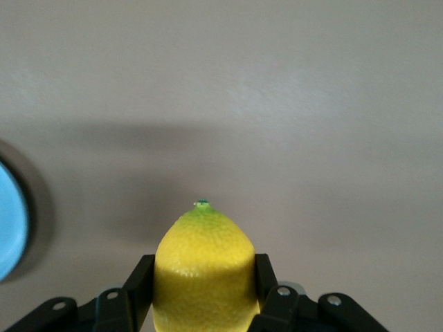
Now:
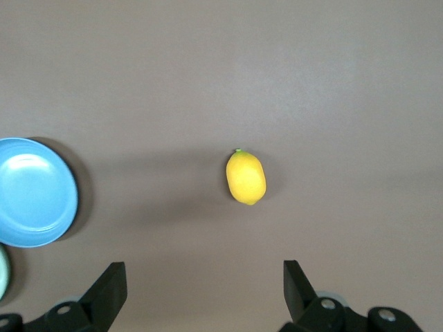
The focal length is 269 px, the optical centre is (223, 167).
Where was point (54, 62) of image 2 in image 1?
[11, 23]
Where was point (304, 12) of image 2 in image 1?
[397, 27]
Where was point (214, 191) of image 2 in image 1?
hidden
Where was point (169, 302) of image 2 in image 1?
out of view
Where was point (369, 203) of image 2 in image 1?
[422, 292]
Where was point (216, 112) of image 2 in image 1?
[248, 143]
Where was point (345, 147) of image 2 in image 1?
[408, 218]
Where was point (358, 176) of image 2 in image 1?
[416, 256]
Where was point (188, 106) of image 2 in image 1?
[210, 128]
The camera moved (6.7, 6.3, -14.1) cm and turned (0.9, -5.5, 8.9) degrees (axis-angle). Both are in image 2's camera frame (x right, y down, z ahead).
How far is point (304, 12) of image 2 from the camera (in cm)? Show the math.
Match in image 1: (397, 27)
Lens distortion: small
Corrected for the turn = (397, 27) rotated by (-0.9, 5.5, -8.9) degrees = (409, -5)
Shift in x = 409 − 304 = 105 px
Pixels from centre = 409 − 223 = 186 px
Depth = (focal length × move right − pixels from centre × move ahead) ÷ shift = (269 × 6.7 − 186 × (-14.1)) ÷ 105 = (1802.3 − (-2622.6)) ÷ 105 = 4424.9 ÷ 105 = 42.1 cm
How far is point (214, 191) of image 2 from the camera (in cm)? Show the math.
Match in image 1: hidden, so can't triangulate
Estimated depth ≈ 47.4 cm
